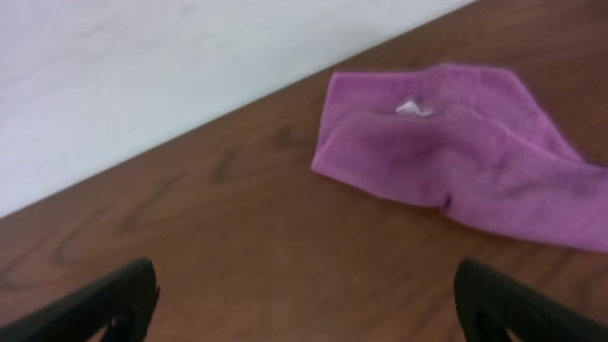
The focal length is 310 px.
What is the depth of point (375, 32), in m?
0.414
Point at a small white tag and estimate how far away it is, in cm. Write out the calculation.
Position in the image: (408, 108)
Edges: (399, 106), (430, 109)
Size in the image = sqrt((430 - 399)**2 + (109 - 106)**2) = 31 px
Real size ~ 3.4 cm
Depth = focal length * real size / size in the image = 310 * 3.4 / 31 = 34.0 cm
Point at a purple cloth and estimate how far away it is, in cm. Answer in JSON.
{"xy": [480, 161], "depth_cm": 28.3}
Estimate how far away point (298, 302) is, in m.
0.293
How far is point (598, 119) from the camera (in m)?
0.290
